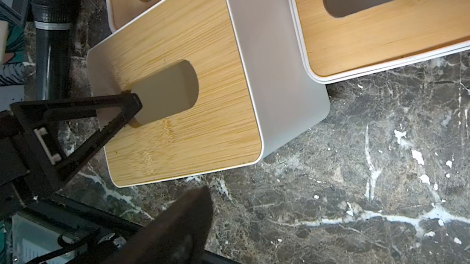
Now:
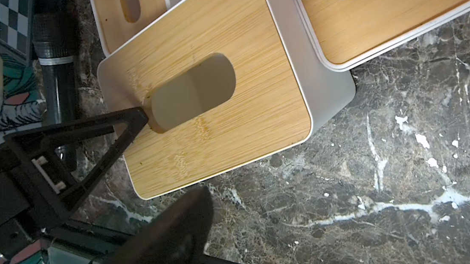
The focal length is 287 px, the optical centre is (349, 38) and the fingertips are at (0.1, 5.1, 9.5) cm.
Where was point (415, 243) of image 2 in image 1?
[398, 254]
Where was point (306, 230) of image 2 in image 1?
[291, 229]
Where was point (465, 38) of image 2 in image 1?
out of view
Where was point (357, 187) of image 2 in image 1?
[348, 194]
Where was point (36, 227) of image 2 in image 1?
[29, 193]
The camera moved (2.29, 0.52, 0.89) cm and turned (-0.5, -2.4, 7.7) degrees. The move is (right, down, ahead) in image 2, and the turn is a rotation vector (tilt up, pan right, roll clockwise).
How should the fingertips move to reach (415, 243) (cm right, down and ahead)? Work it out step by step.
Match in image 1: (398, 254)
Lens distortion: small, but non-square pixels can throw off triangulation
Depth ~ 27.2 cm
Right of the camera ~ 6.2 cm
Down from the camera ~ 18.1 cm
Offset = (right, down, depth) - fingertips = (6.2, 18.1, 27.2) - (0.1, 5.1, 9.5) = (6.1, 13.0, 17.7) cm
Between the fingers? no
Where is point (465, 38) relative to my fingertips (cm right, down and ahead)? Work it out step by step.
Match in image 1: out of view, so can't triangulate
Depth ~ 24.3 cm
Right of the camera = (x - centre x) * depth / focal length = (465 - 349) * 24.3 / 287 = 9.8 cm
Down from the camera = (y - centre y) * depth / focal length = (38 - 38) * 24.3 / 287 = 0.0 cm
Offset = (right, down, depth) - fingertips = (9.8, 0.0, 24.3) - (0.1, 5.1, 9.5) = (9.7, -5.1, 14.8) cm
Between the fingers? no
